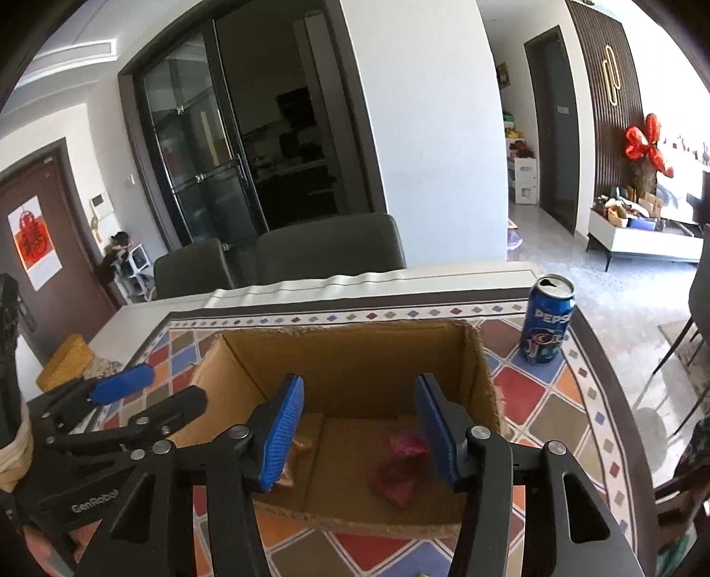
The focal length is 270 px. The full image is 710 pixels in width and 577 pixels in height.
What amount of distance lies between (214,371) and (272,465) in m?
0.190

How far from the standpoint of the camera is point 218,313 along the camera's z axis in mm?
595

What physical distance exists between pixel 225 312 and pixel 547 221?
9.966 ft

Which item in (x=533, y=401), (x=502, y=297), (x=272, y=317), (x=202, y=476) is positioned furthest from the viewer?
(x=272, y=317)

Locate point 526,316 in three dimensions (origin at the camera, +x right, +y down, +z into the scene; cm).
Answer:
(21.3, 1.4, 30.1)

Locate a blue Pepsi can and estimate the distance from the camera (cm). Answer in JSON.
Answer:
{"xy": [547, 320], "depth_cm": 26.3}

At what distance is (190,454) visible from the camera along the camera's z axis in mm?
66

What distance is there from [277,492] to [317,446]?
7.4 cm

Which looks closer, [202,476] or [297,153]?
[202,476]

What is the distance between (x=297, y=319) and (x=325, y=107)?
4.146ft

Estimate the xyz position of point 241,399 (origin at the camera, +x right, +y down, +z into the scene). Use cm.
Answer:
(-12.6, 10.0, 26.2)

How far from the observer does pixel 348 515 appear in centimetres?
21.1

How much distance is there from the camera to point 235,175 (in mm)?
1352

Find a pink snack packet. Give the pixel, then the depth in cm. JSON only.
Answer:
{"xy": [401, 466], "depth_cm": 24.2}

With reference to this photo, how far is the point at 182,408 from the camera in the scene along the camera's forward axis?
0.376ft

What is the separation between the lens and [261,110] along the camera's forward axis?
2.654 metres

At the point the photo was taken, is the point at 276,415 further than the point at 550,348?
No

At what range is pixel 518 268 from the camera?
49.8 cm

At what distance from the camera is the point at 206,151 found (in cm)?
126.3
